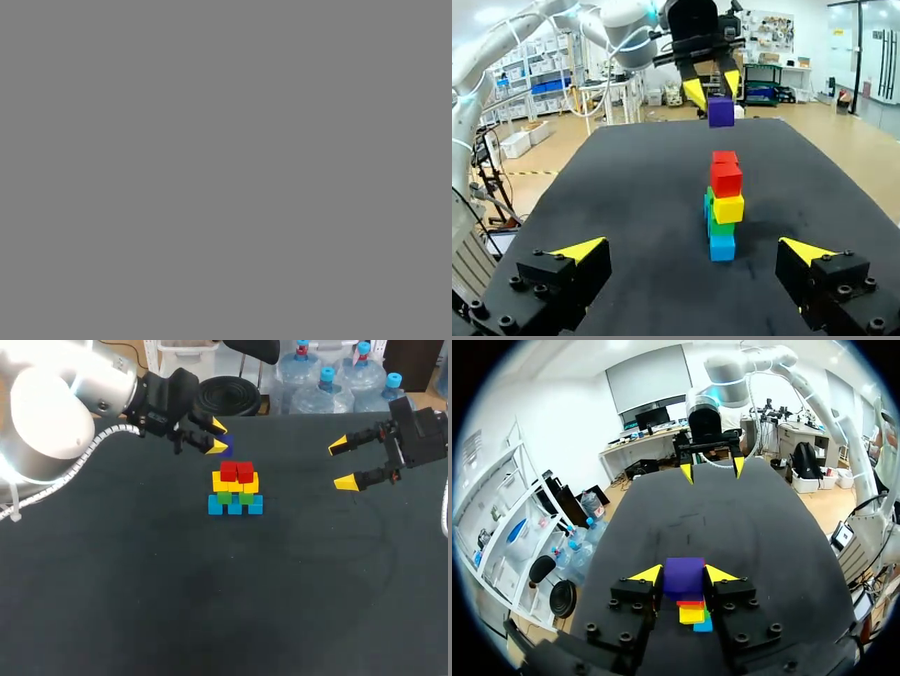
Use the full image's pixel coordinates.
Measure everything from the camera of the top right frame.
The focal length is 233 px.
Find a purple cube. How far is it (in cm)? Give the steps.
Position in the image: (720, 111)
Endpoints: (719, 97), (722, 126)
Apparent size = sqrt((722 - 719)^2 + (126 - 97)^2) = 29 px
Physical size: about 3.4 cm
Depth = focal length * physical size / apparent size = 233 * 3.4 / 29 = 27.3 cm
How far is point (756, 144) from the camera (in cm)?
62.4
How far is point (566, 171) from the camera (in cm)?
49.4
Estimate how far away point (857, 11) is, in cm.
301.1
